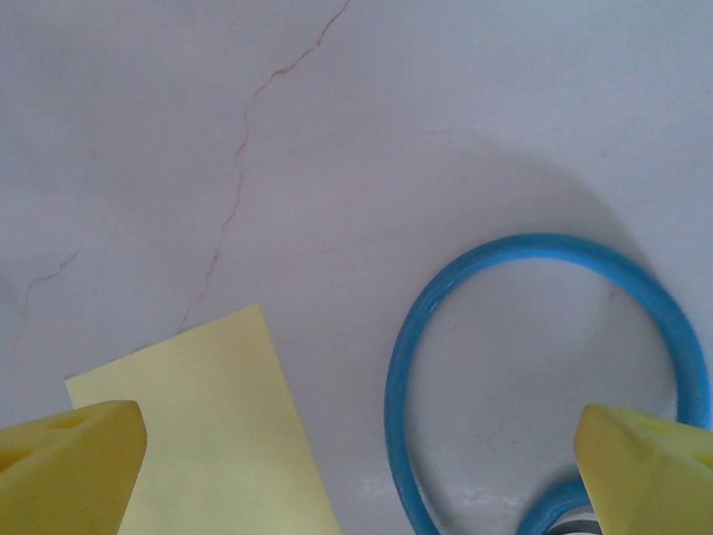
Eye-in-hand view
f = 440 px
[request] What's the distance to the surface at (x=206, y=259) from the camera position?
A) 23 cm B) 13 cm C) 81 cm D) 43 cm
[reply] A
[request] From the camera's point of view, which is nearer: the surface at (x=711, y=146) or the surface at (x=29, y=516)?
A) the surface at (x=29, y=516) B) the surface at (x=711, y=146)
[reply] A
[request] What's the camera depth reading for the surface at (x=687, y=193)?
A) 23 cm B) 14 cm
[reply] B
